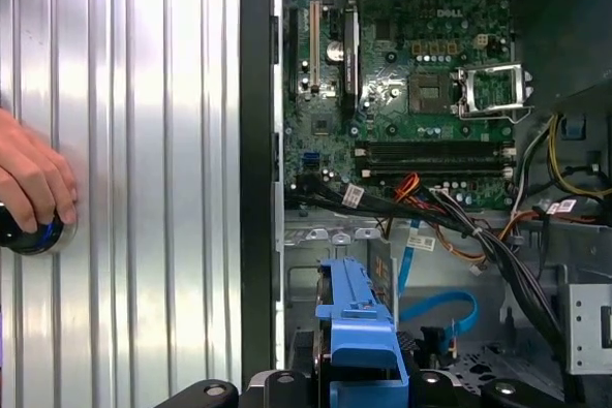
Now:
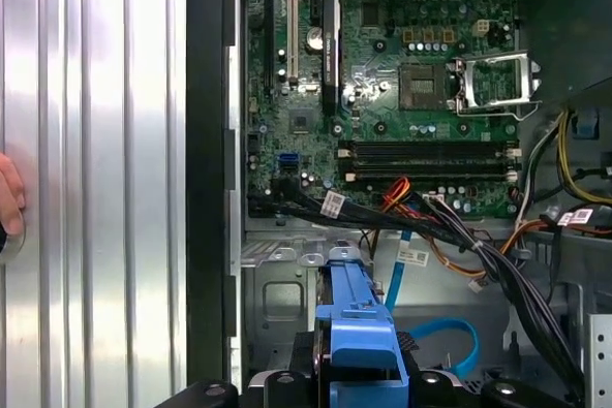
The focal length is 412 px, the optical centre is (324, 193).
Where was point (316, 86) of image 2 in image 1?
[335, 93]
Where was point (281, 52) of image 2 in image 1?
[304, 63]
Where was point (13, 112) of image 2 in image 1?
[67, 116]
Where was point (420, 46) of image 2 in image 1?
[426, 58]
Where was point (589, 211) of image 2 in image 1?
[573, 201]
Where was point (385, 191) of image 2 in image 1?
[396, 185]
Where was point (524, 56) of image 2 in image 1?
[518, 66]
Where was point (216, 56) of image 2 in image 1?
[264, 68]
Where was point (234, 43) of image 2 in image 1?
[278, 58]
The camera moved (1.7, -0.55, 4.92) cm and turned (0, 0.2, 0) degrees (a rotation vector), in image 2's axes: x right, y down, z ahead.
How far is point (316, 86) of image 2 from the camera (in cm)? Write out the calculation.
Match in image 1: (335, 93)
Lens distortion: small
Corrected for the turn = (335, 93) rotated by (0, -0.2, 0) degrees = (334, 93)
Shift in x = 334 − 316 = 18 px
Pixels from centre = 334 − 324 = 10 px
Depth = (focal length × move right − pixels from centre × move ahead) / shift = (412 × 1.7 − 10 × 4.92) / 18 = (700.4 − 49.2) / 18 = 651.2 / 18 = 36.2 cm
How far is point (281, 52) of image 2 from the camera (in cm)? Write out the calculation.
Match in image 1: (304, 63)
Lens distortion: small
Corrected for the turn = (304, 63) rotated by (0, -0.2, 0) degrees = (303, 63)
Shift in x = 303 − 281 = 22 px
Pixels from centre = 303 − 324 = -21 px
Depth = (focal length × move right − pixels from centre × move ahead) / shift = (412 × 1.7 − (-21) × 4.92) / 22 = (700.4 − (-103.32)) / 22 = 803.72 / 22 = 36.5 cm
